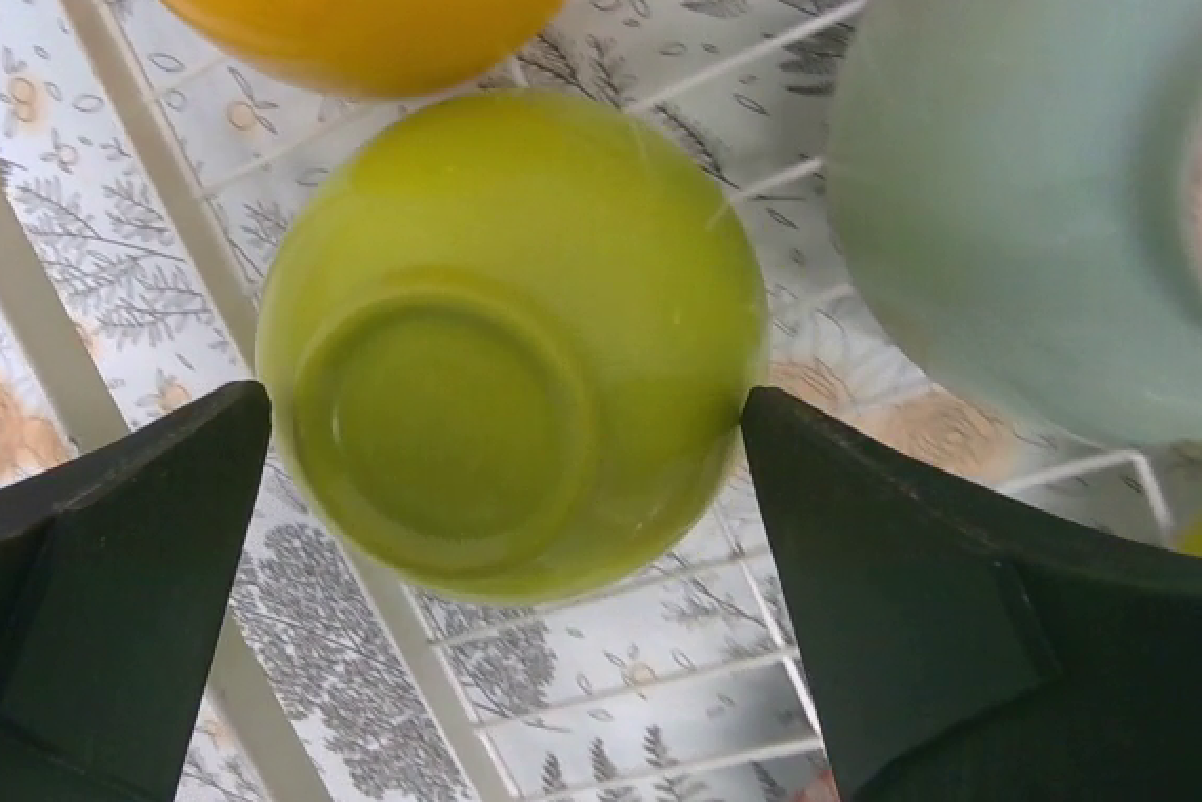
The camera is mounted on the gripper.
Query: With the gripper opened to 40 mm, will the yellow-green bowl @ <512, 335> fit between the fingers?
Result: no
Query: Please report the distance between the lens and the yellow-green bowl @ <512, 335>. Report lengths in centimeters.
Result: 12.3
